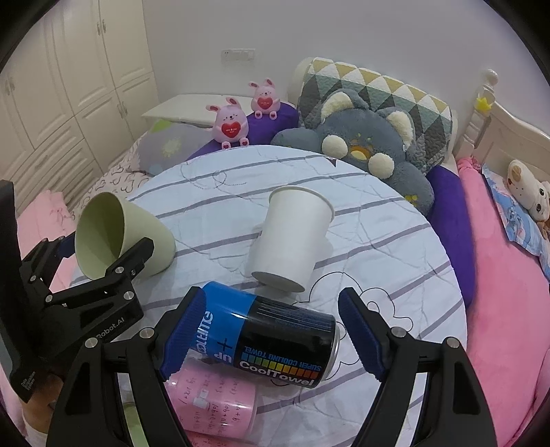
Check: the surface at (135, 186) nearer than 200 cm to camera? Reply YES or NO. YES
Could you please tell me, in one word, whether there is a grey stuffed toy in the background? Yes
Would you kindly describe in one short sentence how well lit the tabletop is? The tabletop is brightly and clearly lit.
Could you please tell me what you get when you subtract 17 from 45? It is 28.
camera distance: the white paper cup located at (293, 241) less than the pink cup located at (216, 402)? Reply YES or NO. NO
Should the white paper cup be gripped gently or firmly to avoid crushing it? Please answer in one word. Gently
